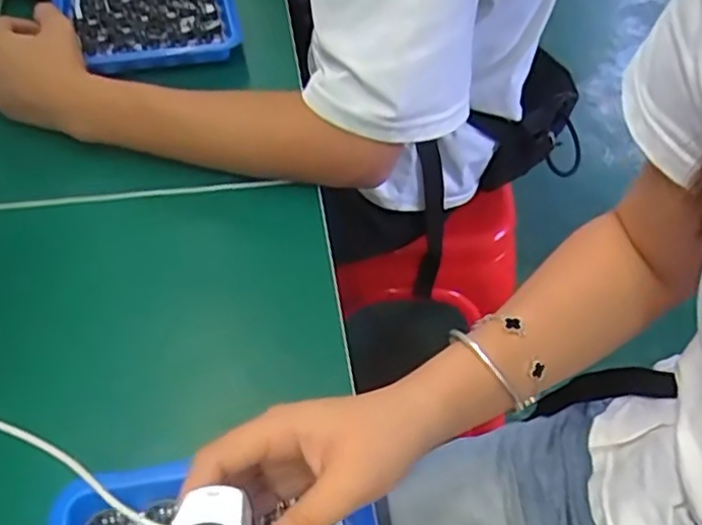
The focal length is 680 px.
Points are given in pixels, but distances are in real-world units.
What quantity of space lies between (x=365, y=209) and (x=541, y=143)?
0.784 ft

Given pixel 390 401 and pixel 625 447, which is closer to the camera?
pixel 390 401

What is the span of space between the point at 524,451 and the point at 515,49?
0.402 metres

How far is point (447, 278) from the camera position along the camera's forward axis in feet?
2.844

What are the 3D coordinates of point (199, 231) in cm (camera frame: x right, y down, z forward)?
(-12.3, -2.4, 55.6)

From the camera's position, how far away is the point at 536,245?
62.18 inches

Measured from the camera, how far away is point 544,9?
693 mm

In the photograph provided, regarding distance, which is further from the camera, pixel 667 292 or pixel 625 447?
pixel 625 447

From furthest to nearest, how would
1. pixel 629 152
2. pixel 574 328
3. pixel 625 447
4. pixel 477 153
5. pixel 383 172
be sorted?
1. pixel 629 152
2. pixel 477 153
3. pixel 383 172
4. pixel 625 447
5. pixel 574 328

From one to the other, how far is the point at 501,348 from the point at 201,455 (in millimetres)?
171

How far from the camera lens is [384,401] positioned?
33.2 cm

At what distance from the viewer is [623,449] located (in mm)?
445

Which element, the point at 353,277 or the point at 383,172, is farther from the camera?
the point at 353,277

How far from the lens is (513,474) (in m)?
0.501

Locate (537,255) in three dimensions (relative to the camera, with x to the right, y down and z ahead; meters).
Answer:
(0.431, -0.013, 1.581)

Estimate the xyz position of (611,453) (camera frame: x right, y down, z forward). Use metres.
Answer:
(0.175, 0.129, 0.451)

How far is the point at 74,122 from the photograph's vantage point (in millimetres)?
558

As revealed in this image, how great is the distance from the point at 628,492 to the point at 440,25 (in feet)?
1.087

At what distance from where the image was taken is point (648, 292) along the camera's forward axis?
391 millimetres

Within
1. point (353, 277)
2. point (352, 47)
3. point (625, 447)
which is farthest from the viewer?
point (353, 277)

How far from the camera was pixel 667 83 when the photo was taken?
0.312 metres

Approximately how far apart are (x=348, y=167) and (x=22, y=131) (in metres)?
0.273
